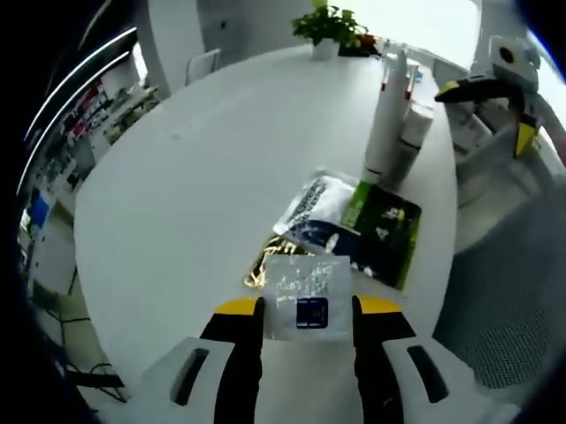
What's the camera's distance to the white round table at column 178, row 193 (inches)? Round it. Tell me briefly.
Approximately 10 inches.
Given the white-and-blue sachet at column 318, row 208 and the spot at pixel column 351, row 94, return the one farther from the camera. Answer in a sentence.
The spot at pixel column 351, row 94 is more distant.
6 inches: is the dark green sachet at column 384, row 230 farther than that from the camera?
yep
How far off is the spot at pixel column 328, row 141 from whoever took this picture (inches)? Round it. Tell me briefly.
Close to 11 inches.
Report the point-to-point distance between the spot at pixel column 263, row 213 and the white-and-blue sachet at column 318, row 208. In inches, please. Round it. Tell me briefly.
About 3 inches.
